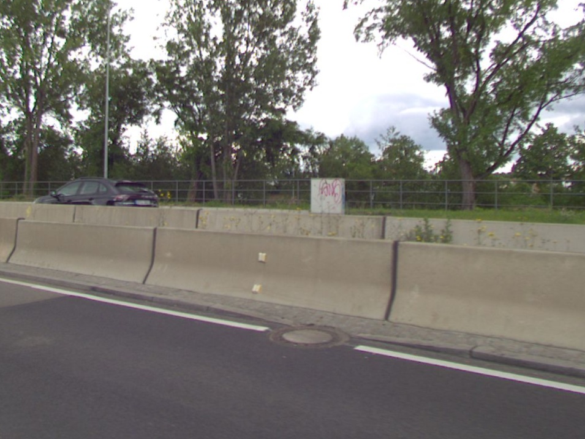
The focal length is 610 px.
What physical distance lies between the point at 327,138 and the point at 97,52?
23.5m

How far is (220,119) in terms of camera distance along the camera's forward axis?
33.4 m

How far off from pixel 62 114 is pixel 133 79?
1670cm

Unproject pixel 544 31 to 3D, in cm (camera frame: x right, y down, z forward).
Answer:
(1118, -820, 2808)

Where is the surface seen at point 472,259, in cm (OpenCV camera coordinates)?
(162, 34, 580)

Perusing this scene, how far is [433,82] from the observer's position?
2904 centimetres

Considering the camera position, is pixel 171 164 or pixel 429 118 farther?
pixel 171 164

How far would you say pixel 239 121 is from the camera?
1340 inches

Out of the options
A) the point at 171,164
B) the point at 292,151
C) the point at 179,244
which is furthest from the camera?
the point at 171,164

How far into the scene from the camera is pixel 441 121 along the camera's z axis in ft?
95.5

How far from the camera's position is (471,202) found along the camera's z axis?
29270 millimetres

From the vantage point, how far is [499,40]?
3269 centimetres

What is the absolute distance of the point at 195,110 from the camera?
1503 inches

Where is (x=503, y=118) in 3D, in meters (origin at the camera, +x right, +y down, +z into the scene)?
(9.84, -4.66, 29.63)

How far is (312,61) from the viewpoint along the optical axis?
36.5 m

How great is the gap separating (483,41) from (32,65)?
3082 cm

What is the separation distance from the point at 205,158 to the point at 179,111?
324 cm

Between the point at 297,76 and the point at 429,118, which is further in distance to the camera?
the point at 297,76

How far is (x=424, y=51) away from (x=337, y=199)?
10.9 metres

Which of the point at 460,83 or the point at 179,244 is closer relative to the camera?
the point at 179,244

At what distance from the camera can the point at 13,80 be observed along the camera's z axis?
149 ft

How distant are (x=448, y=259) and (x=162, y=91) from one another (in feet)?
113

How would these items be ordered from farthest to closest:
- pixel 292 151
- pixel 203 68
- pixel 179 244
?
1. pixel 292 151
2. pixel 203 68
3. pixel 179 244
